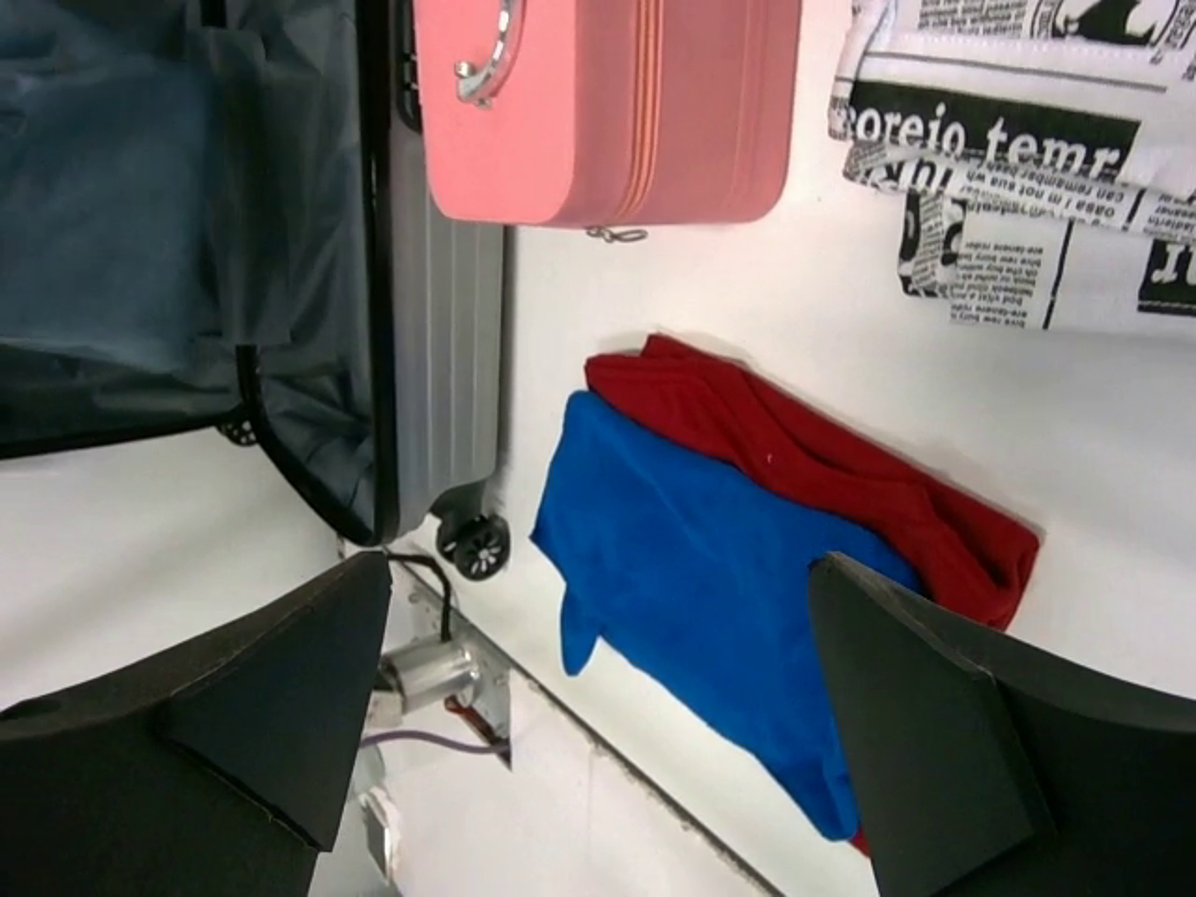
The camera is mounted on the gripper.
Which object, the red garment at column 968, row 552 or the wheel at column 483, row 541, has more distance to the camera?
1) the red garment 2) the wheel
Answer: 2) the wheel
What would you say the width of the wheel at column 483, row 541 is?
1) 51 mm 2) 35 mm
Answer: 1) 51 mm
Now find how far the luggage at column 604, row 113 is from the blue garment at column 683, row 561.
1) 257 mm 2) 459 mm
Answer: 1) 257 mm
What is the Euclidean distance between the wheel at column 483, row 541 and the red garment at column 968, row 552?
1) 234 mm 2) 428 mm
Answer: 2) 428 mm
